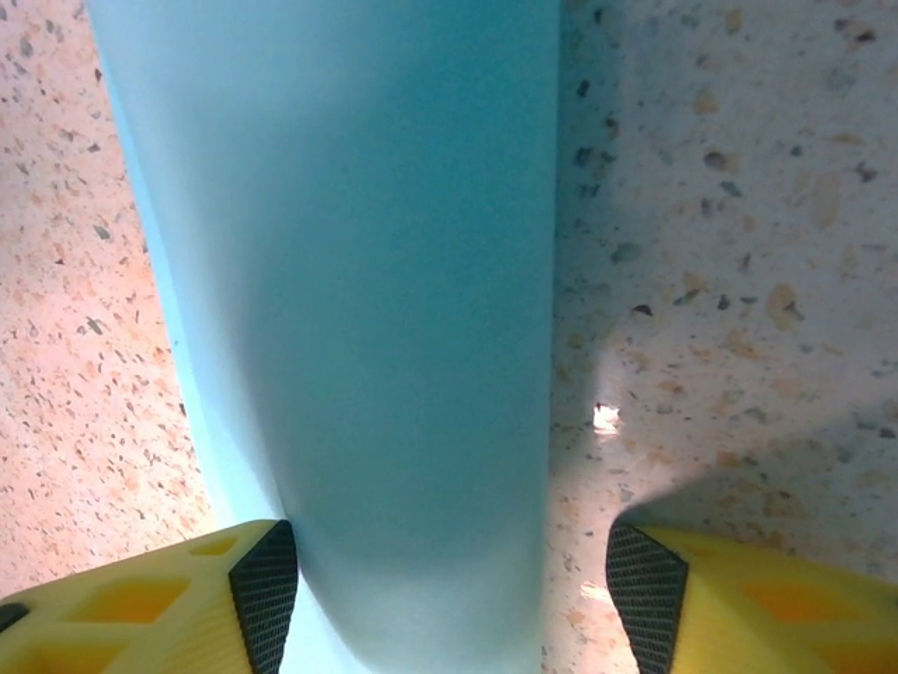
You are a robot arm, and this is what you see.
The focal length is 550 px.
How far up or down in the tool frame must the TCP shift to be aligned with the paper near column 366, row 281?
up 4.3 cm
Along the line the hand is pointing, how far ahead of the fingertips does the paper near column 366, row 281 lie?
1.1 cm
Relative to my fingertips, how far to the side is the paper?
left 1.4 cm
